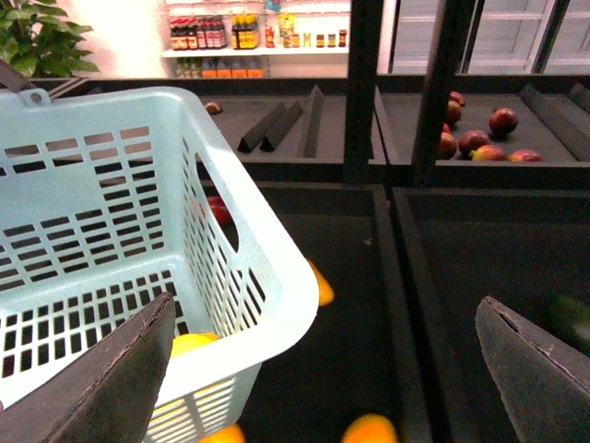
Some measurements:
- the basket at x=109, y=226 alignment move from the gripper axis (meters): 0.201 to the left / 0.120 down
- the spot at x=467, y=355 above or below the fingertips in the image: below
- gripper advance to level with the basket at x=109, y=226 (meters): 0.250
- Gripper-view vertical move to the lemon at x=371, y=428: down
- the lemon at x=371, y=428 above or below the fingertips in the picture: below
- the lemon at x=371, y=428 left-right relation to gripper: right
